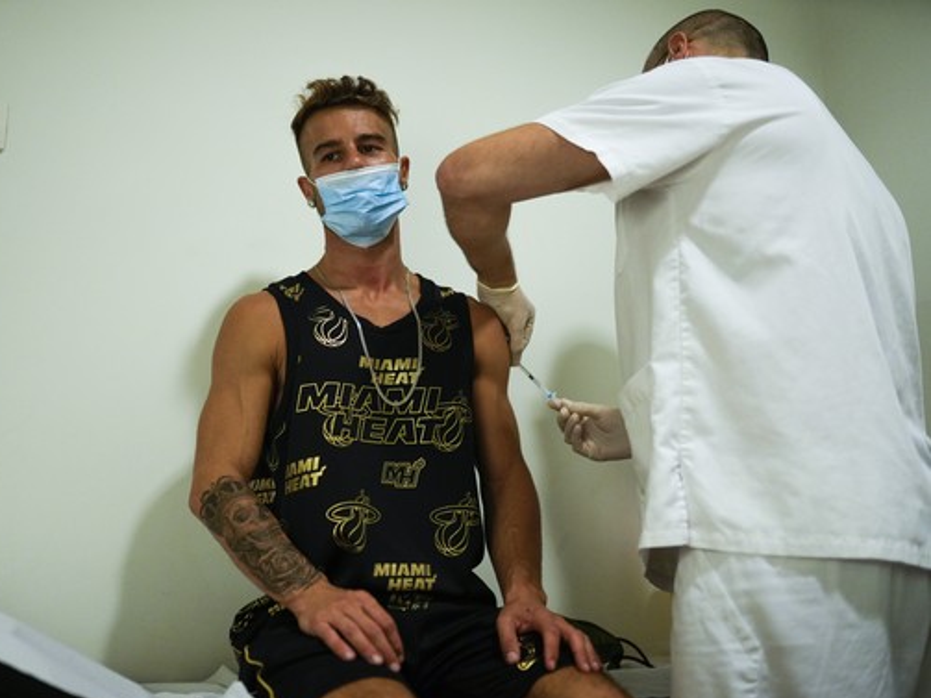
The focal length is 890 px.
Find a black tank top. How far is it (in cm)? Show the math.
Pixel: (376, 447)
Opposite edges: (313, 280), (409, 606)
Apparent size = √((409 - 313)² + (606 - 280)²) = 340 px
Physical size ≈ 45.6 cm
Distance from the camera = focal length × physical size / apparent size = 890 × 45.6 / 340 = 119.4 cm
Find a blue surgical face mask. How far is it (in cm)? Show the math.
Pixel: (361, 202)
Opposite edges: (322, 219), (400, 187)
Apparent size = √((400 - 322)² + (219 - 187)²) = 84 px
Physical size ≈ 12.2 cm
Distance from the camera = focal length × physical size / apparent size = 890 × 12.2 / 84 = 129.3 cm
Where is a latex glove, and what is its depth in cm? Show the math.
Pixel: (511, 313)
Opposite edges: (498, 287), (526, 347)
Apparent size = √((526 - 498)² + (347 - 287)²) = 66 px
Physical size ≈ 9.9 cm
Distance from the camera = focal length × physical size / apparent size = 890 × 9.9 / 66 = 133.5 cm
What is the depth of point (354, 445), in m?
1.190
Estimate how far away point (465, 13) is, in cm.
167.5
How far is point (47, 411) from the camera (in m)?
1.352
